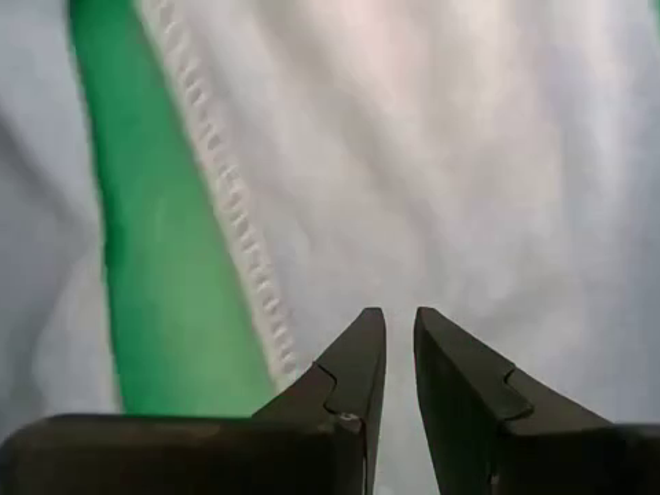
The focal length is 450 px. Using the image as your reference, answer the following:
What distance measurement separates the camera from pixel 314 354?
212 mm

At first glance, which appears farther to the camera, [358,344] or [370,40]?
[370,40]

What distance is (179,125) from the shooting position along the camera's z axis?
21.3 cm

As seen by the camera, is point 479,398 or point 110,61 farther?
point 110,61

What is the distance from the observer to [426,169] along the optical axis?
21.4 cm

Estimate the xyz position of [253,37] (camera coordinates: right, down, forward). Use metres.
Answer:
(-0.036, -0.099, 0.212)

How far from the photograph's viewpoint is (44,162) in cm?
21.0

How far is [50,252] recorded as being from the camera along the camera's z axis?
8.24 inches

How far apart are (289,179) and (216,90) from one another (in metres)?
0.054

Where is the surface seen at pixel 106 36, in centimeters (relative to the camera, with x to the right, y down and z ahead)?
(-10.5, -10.0, 21.2)

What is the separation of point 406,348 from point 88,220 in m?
0.161

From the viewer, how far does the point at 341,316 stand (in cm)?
21.2

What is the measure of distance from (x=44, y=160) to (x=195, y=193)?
2.81 inches

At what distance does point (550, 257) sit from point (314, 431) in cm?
21.1

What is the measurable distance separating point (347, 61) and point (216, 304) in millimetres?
131

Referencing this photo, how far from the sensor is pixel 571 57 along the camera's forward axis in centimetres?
21.8

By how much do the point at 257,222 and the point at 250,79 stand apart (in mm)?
67

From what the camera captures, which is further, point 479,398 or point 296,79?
point 296,79

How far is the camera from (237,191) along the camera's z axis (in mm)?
211

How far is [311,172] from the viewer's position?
211 millimetres

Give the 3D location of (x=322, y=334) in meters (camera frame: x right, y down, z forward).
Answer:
(-0.003, 0.042, 0.212)
